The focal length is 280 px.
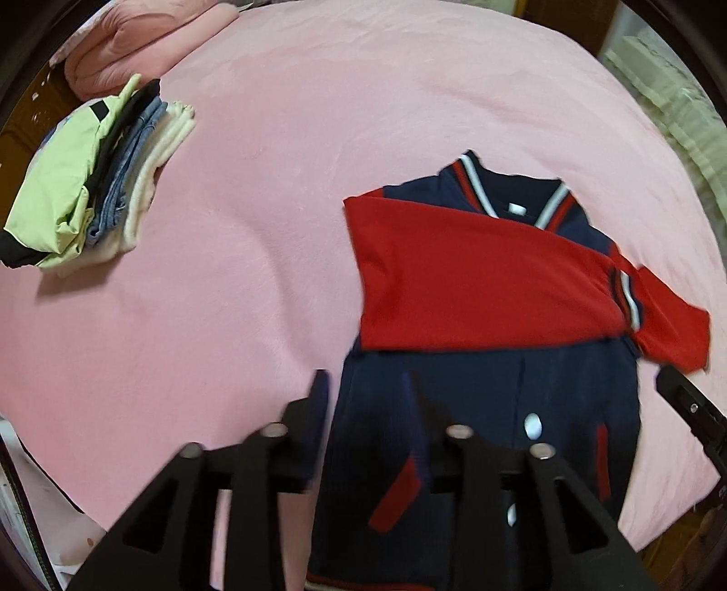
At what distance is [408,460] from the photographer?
184 mm

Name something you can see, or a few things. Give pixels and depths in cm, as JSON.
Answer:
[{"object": "pink bed", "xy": [272, 227], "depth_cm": 25.4}, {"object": "navy jacket", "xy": [477, 408], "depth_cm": 19.2}]

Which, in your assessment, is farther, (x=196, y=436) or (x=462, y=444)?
(x=196, y=436)

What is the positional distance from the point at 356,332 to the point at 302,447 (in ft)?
0.483

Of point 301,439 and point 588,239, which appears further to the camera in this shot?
point 588,239

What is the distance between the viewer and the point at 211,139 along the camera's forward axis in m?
0.309

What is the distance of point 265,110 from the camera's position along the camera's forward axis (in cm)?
31.7

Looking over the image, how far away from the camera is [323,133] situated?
0.289 metres

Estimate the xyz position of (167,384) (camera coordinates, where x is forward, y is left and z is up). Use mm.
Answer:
(214, 183, -69)

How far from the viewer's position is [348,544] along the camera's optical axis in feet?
0.542

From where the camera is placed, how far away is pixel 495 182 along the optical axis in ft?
0.791

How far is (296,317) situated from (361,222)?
0.096m

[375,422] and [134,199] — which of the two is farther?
[134,199]

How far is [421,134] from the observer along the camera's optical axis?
282 millimetres

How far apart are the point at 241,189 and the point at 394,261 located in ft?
0.627

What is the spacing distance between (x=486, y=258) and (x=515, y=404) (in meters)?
0.122

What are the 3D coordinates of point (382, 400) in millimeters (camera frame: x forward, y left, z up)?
(198, -15, -65)

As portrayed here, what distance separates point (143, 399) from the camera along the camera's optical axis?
0.210 metres
